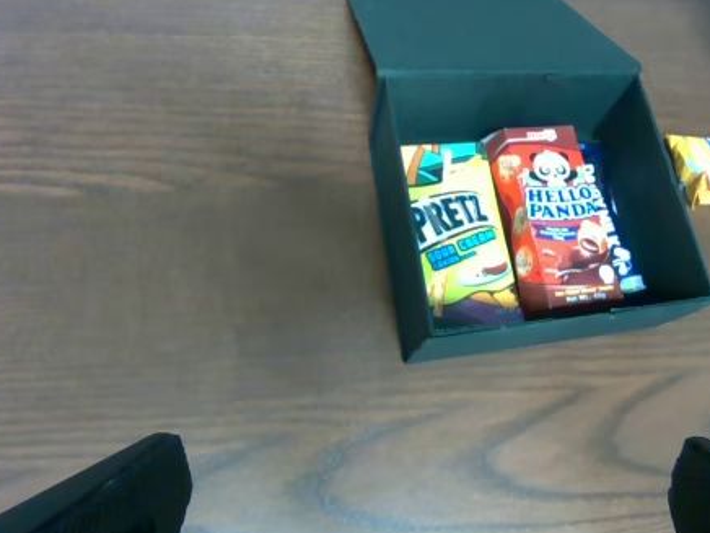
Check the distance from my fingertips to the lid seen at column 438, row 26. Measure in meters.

0.391 m

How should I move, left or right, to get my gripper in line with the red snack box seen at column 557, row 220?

right

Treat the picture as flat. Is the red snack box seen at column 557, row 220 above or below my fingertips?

above

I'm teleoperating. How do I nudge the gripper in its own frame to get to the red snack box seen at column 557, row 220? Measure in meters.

right: 0.092 m, then down: 0.056 m, then forward: 0.282 m

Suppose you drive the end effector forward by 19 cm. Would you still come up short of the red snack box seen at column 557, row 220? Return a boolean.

true

